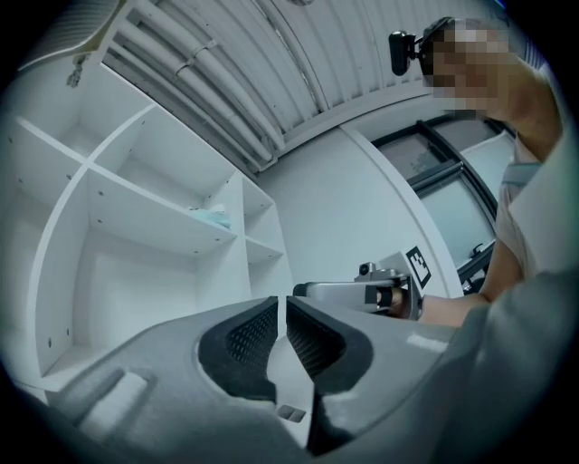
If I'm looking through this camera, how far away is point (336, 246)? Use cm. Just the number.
86.9

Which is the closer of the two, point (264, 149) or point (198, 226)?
point (198, 226)

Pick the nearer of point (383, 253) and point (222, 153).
point (383, 253)

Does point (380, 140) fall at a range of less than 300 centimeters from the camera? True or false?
True.

